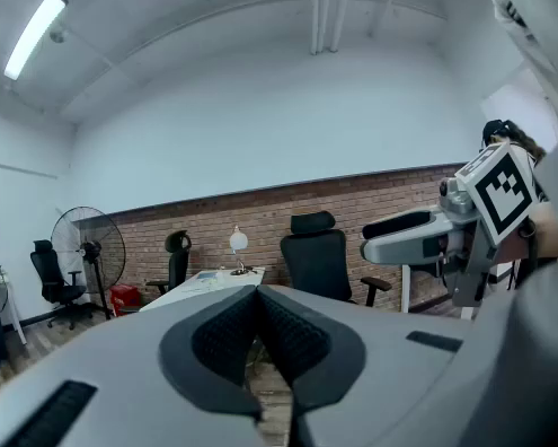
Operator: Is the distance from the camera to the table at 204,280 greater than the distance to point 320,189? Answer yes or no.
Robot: No.
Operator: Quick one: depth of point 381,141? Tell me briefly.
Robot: About 130 centimetres.
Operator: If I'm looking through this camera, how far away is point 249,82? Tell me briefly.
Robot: About 129 centimetres.
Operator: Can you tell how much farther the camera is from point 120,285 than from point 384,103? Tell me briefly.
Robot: My estimate is 29 centimetres.
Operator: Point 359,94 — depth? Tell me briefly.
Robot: 127 centimetres or so.
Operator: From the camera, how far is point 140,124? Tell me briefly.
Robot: The camera is 135 centimetres from point 140,124.
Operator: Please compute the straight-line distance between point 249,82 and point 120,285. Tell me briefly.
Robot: Straight line: 277 centimetres.
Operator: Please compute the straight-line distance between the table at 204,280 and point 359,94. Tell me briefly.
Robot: Around 211 centimetres, point to point.
